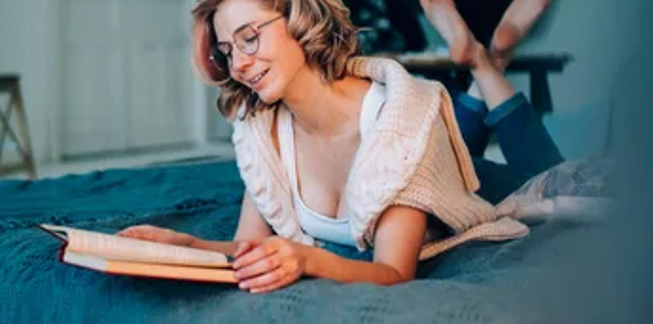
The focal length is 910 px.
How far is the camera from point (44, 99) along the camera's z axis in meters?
5.48

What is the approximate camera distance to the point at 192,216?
179cm

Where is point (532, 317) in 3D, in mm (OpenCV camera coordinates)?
(136, 103, 628)

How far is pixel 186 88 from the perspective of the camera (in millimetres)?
6545

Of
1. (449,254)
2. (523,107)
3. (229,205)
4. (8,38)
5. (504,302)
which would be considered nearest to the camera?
(504,302)

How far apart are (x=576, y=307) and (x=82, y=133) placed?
5.69 metres

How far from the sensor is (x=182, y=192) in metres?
2.06

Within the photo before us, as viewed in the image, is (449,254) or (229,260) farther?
(449,254)

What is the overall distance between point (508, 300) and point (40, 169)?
463 cm

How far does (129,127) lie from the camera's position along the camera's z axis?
20.2ft

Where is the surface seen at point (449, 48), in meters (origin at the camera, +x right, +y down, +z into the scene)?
(0.22, -0.21, 1.67)

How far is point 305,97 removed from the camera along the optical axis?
1321 millimetres

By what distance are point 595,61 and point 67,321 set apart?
3.15ft

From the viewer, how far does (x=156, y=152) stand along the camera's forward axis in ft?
20.1

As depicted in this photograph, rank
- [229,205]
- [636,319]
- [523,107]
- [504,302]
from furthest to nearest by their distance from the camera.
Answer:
[229,205]
[523,107]
[504,302]
[636,319]

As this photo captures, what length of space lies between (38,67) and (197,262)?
4.74 meters

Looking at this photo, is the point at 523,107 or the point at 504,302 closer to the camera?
the point at 504,302

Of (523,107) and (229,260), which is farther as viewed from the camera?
(523,107)

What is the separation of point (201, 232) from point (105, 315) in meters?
0.54

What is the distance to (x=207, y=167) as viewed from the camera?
250 centimetres

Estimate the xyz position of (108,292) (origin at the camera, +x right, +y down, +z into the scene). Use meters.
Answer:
(-0.28, 0.17, 1.14)

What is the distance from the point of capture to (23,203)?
1.83 m

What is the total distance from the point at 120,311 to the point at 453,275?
1.48 feet
